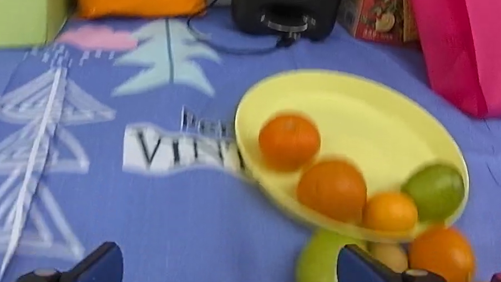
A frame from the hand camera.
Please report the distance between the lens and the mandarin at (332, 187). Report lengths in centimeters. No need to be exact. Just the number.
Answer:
23
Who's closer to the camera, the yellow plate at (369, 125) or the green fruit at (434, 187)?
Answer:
green fruit
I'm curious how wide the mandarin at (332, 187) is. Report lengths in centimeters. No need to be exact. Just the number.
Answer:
4
